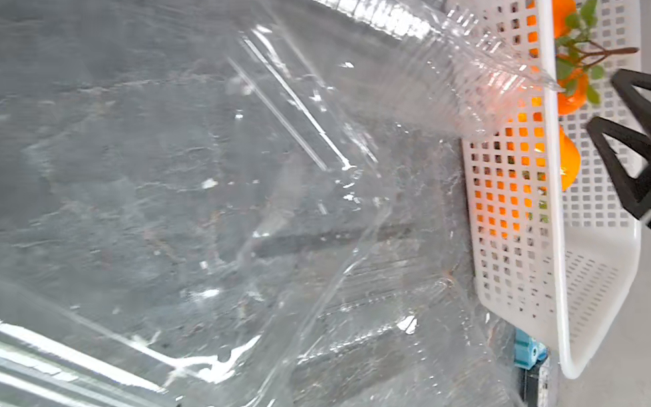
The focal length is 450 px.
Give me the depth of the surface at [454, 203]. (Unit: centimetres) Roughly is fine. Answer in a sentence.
From the lens, the surface at [454, 203] is about 39 centimetres away.
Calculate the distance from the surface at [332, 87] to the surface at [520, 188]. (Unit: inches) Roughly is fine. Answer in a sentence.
The straight-line distance between the surface at [332, 87] and the surface at [520, 188] is 6 inches.
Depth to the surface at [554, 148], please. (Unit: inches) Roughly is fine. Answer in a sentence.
The estimated depth of the surface at [554, 148] from the camera is 11 inches.
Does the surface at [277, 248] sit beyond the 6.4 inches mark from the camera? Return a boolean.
True
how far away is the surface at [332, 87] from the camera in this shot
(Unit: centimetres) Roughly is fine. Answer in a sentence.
From where the picture was taken, the surface at [332, 87] is about 29 centimetres away.
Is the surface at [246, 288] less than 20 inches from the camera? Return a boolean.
True
